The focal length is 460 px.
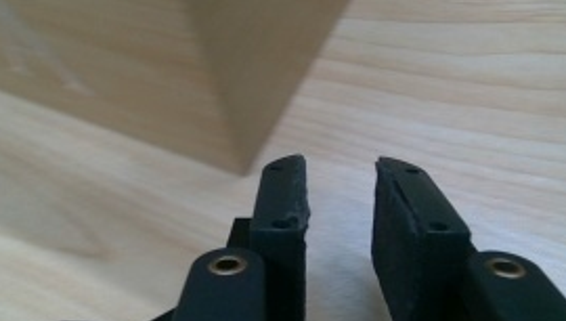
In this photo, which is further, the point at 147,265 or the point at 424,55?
the point at 424,55

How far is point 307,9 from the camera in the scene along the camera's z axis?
144 mm

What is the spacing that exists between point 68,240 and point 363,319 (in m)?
0.087

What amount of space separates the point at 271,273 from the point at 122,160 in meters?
0.090

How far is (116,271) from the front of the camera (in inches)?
4.95

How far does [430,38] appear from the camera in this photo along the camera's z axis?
16.3 cm

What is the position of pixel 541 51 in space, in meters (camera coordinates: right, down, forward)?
(0.089, -0.037, 0.153)

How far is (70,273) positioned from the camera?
12.7 cm

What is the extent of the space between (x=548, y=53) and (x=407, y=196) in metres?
0.108

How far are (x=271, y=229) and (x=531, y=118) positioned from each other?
0.105 metres

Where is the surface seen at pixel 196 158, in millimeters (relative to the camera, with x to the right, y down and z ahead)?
(-27, -1, 143)

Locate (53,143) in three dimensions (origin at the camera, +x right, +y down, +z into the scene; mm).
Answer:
(-76, -5, 155)

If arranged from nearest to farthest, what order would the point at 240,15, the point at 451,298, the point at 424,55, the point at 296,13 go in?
the point at 451,298 < the point at 240,15 < the point at 296,13 < the point at 424,55

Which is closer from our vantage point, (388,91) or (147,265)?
(147,265)

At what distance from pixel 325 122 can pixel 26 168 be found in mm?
98

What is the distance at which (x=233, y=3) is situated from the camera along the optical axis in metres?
0.106

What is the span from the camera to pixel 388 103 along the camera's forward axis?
0.148m

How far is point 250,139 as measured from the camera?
13.5 centimetres

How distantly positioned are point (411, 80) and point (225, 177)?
0.070m

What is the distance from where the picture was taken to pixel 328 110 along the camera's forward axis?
15.0 cm

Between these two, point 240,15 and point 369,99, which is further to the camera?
point 369,99

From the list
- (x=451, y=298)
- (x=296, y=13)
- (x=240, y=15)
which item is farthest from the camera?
(x=296, y=13)

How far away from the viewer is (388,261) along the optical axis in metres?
0.086
